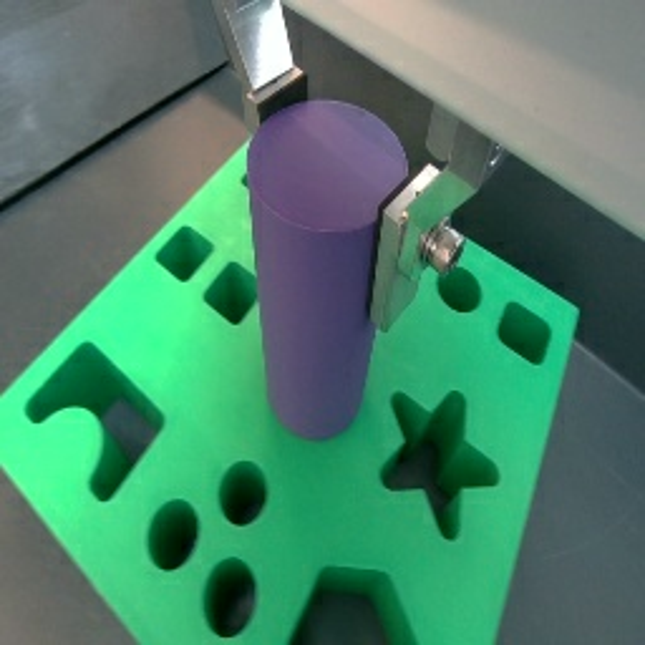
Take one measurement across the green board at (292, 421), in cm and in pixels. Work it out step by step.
Actual size ~ 24.9 cm
Edges: (41, 356), (536, 485)
Size in the image = sqrt((536 - 41)**2 + (485 - 356)**2) = 512 px
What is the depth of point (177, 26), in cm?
38.4
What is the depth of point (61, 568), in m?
0.20
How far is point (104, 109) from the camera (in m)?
0.35
